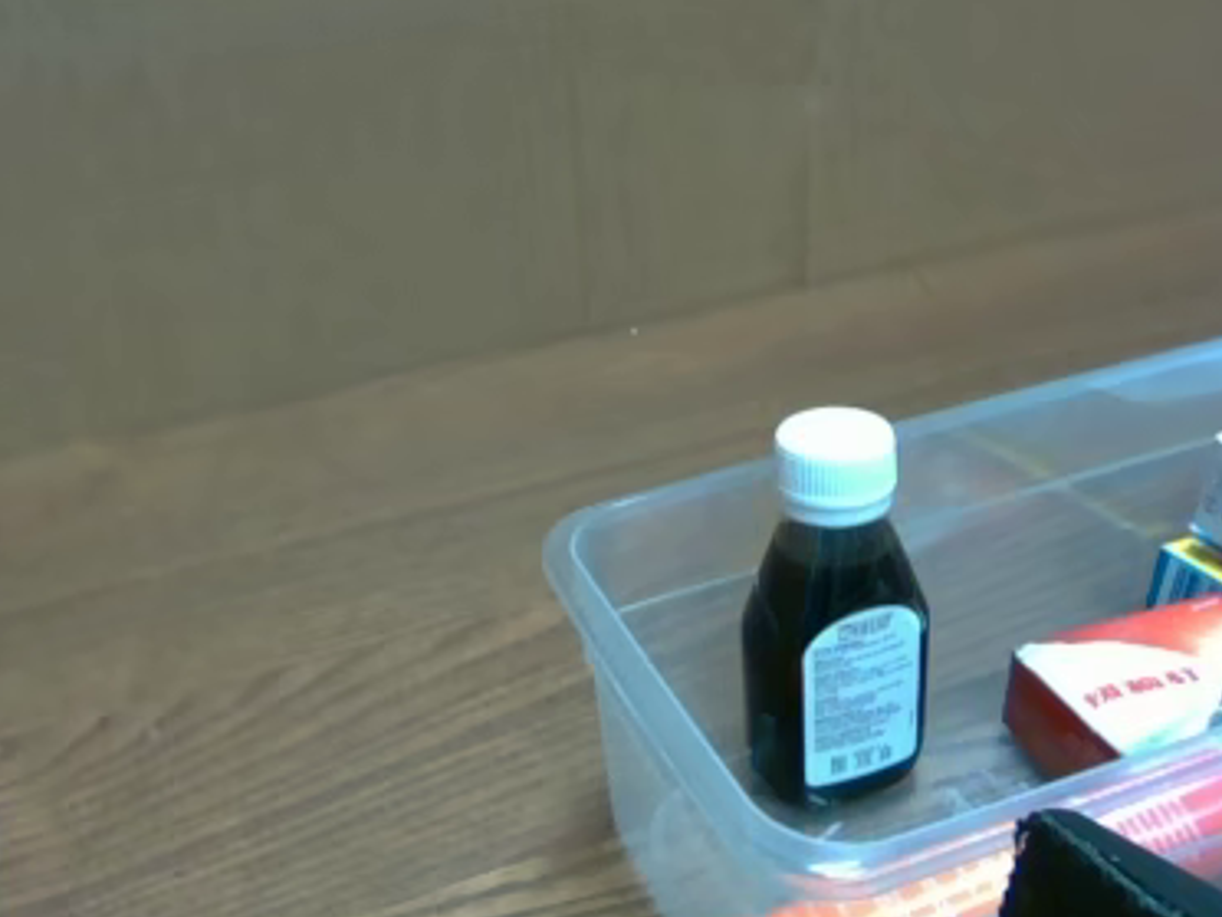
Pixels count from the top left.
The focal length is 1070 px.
Q1. For a two-finger grasp, how wide is the white cap at x=836, y=445? Answer in metres. Answer in JSON.
A1. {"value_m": 0.028}

